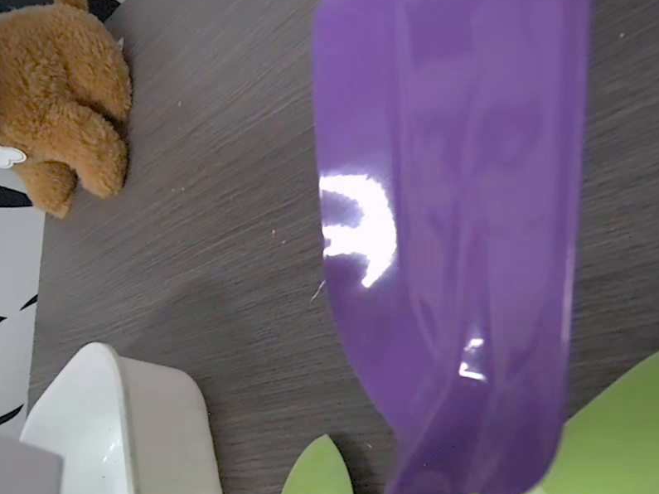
Operator: So how far away from us is point (159, 429) in this picture? Roughly is fine. Don't use digits.
Robot: Twenty-nine centimetres.
Operator: what is distance of point (292, 443) to the camera
Roughly is fine. Don't use digits.
Robot: Twenty-nine centimetres.
Operator: What's the distance from my viewpoint to point (147, 385)? Roughly is fine. Don't use digits.
Robot: Thirty-one centimetres.
Operator: Am I right that point (279, 47) is closer to the camera than point (133, 459), or not? Yes or no?
Robot: No.
Operator: Would you say point (172, 358) lies more than 20 centimetres from where the camera is? Yes or no?
Robot: Yes.
Operator: distance camera point (174, 326)
Roughly is fine. Don't use digits.
Robot: Forty centimetres.
Operator: Point (172, 358) and point (279, 47): distance? Roughly is fine. Don't use digits.
Robot: Twenty-one centimetres.
